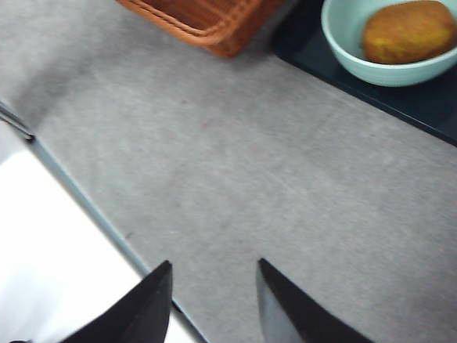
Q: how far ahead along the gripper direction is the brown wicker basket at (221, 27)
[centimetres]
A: About 25.2 cm.
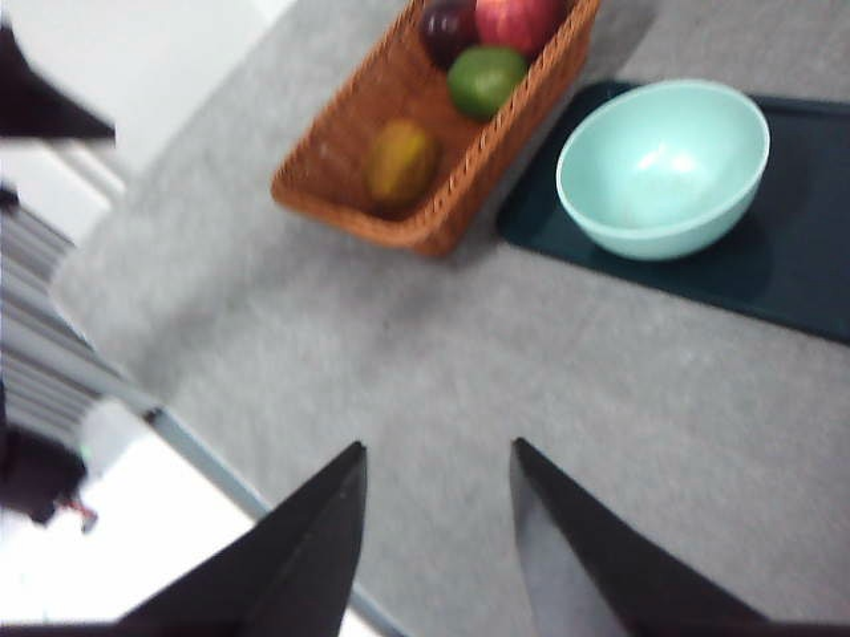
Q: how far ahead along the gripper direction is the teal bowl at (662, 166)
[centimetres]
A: About 31.6 cm.
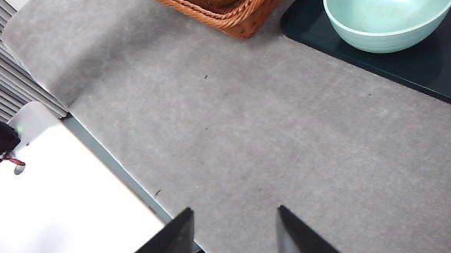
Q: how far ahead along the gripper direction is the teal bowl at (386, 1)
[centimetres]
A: About 30.8 cm.
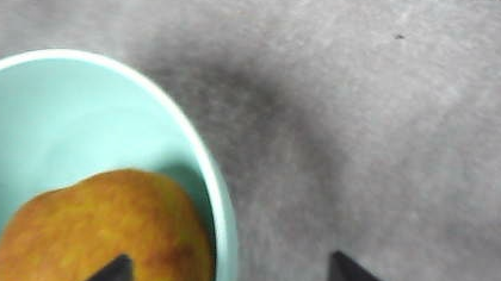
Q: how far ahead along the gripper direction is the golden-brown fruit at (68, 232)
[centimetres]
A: About 3.3 cm.
